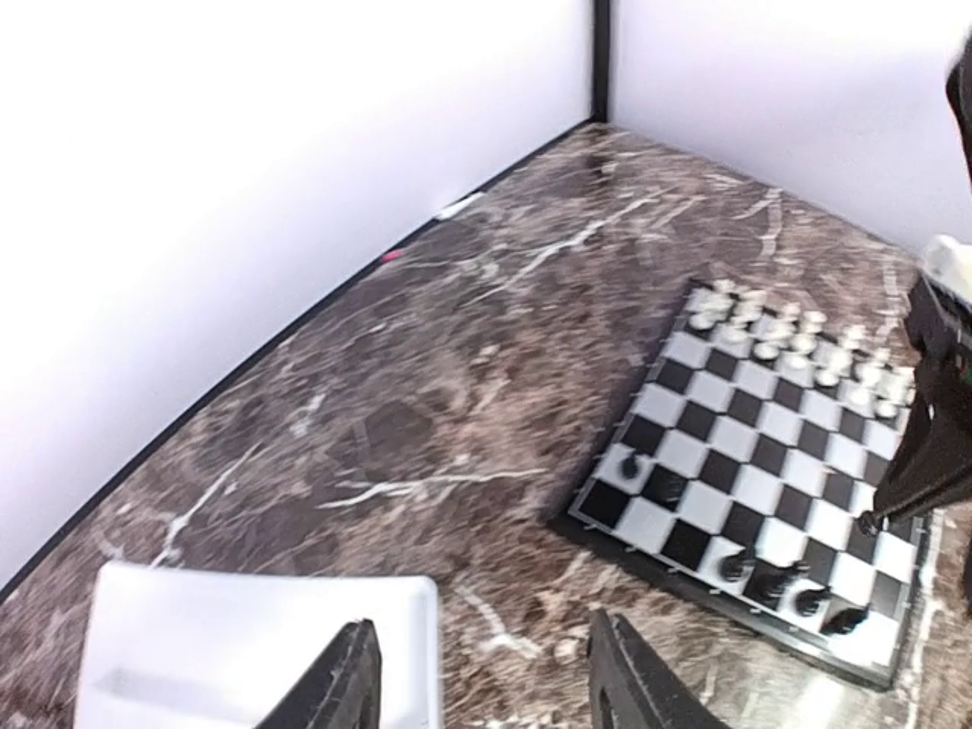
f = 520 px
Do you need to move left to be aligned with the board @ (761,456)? no
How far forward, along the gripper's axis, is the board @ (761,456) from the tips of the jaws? About 22.5 cm along the axis.
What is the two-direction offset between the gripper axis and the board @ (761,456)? It's 20.9 cm to the right and 11.3 cm down.
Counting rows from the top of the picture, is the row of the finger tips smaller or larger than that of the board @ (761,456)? The row number is larger for the finger tips.
